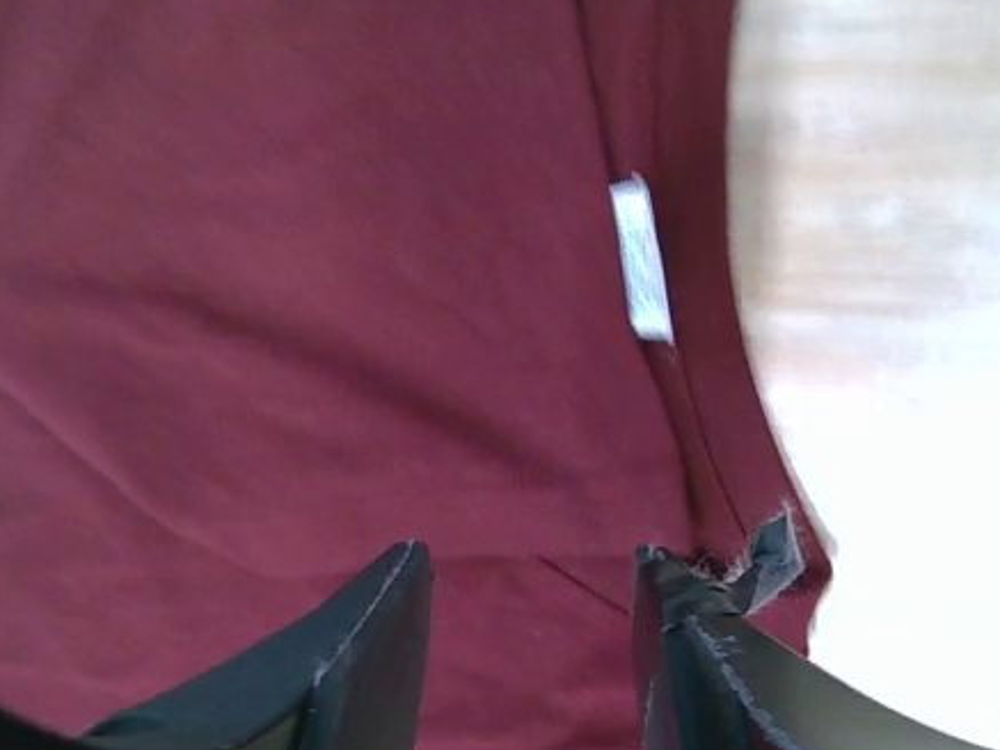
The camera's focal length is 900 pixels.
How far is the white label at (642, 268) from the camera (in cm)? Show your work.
True size ≈ 3.7 cm
Edges: (629, 180), (653, 342)
Size in the image = √((653 − 629)² + (342 − 180)²) = 164 px
Depth = focal length × true size / size in the image = 900 × 3.7 / 164 = 20.3 cm
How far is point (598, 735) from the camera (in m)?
0.251
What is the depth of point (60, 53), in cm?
24.0
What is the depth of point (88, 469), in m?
0.283
